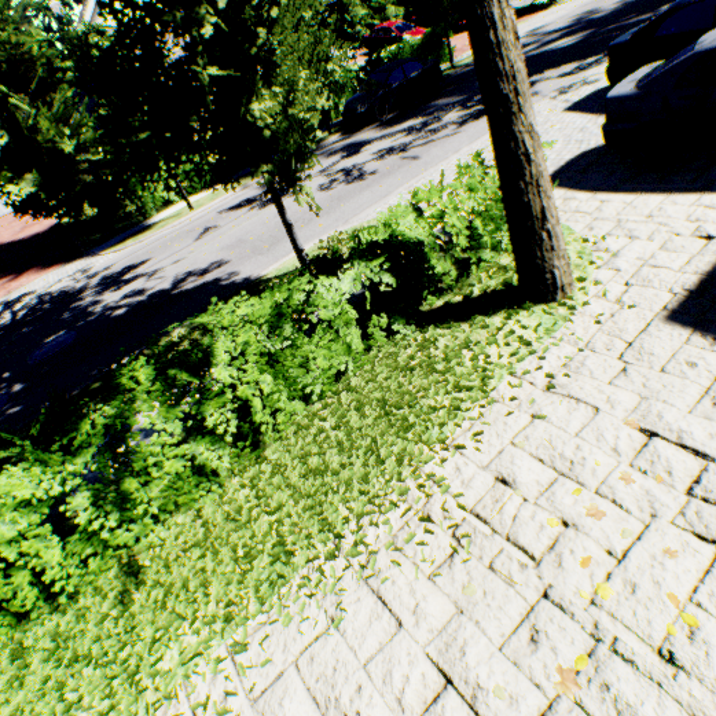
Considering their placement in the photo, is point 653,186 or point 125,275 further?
point 125,275

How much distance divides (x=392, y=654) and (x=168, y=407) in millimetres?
2869

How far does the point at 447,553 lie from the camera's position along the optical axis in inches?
140

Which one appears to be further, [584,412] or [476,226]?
[476,226]

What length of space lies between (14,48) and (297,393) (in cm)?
1829

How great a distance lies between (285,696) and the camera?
316cm

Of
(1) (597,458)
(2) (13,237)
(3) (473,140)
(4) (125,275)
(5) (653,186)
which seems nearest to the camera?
(1) (597,458)

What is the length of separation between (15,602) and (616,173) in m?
9.92

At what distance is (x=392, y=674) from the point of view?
10.0 feet

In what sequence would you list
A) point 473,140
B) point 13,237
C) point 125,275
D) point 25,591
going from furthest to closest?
point 13,237 → point 125,275 → point 473,140 → point 25,591

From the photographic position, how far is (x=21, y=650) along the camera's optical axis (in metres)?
4.06

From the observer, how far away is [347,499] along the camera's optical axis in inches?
164

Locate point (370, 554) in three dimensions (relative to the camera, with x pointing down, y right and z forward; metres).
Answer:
(1.64, 0.10, 3.74)

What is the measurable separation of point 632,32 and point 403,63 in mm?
10492

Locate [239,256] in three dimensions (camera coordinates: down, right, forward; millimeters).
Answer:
(-2569, -2979, 10870)

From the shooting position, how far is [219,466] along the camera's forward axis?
479 cm

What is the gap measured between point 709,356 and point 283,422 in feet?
14.0

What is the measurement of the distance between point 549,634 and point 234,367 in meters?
3.48

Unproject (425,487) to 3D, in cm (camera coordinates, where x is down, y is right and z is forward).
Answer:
(117, 61, 408)

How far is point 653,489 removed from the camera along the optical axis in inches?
135

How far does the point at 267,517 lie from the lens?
4400 mm

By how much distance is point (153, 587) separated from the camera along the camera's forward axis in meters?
4.15

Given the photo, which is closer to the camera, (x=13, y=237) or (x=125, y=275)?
(x=125, y=275)
